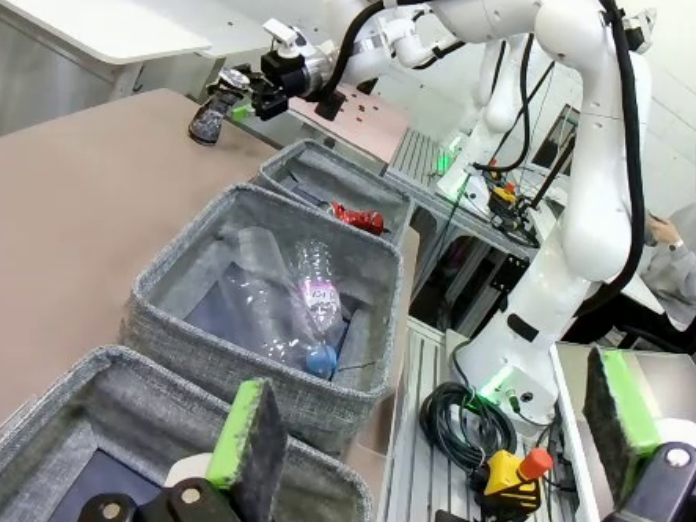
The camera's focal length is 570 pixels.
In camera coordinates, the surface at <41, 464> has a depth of 33.9 centimetres.
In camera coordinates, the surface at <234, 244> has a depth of 69.0 centimetres.
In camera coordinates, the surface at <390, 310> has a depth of 55.3 centimetres.
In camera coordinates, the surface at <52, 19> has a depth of 111.0 centimetres.
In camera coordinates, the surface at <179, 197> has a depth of 75.4 centimetres.
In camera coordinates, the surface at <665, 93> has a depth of 308.8 centimetres.
